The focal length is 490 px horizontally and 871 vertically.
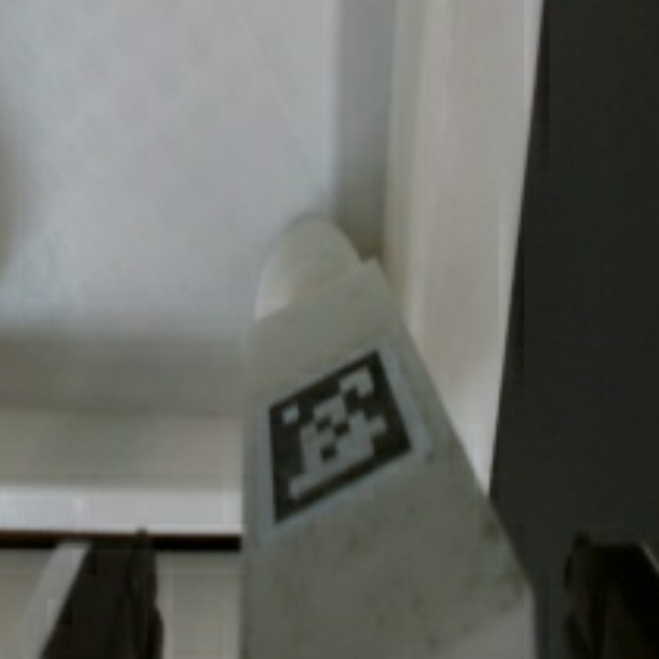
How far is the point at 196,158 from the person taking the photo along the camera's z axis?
5.05 inches

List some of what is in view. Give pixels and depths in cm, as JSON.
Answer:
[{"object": "large white panel", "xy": [130, 161], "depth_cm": 12.6}, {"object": "leg", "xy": [356, 444], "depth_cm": 7.3}]

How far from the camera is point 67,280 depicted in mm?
129

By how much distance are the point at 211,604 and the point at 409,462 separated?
81 millimetres

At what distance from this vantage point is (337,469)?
2.81 inches

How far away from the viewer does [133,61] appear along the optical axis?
12.2cm

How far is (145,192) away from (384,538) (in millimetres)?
93

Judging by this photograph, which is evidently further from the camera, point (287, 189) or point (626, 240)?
point (626, 240)

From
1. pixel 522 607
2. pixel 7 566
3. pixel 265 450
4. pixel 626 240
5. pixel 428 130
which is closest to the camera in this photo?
pixel 522 607

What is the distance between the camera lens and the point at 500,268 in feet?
0.386

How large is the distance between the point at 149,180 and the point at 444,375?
3.14 inches

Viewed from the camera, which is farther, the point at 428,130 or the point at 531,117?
the point at 531,117

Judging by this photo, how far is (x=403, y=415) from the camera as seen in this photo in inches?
2.91

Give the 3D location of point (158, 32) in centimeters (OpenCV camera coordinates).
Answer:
(-4.2, -4.1, 12.2)

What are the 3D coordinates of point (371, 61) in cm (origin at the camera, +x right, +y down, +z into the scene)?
(1.1, -4.0, 13.0)

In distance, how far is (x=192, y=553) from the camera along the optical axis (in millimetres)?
137

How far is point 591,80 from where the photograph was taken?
0.465 ft

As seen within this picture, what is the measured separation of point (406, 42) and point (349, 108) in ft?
0.060
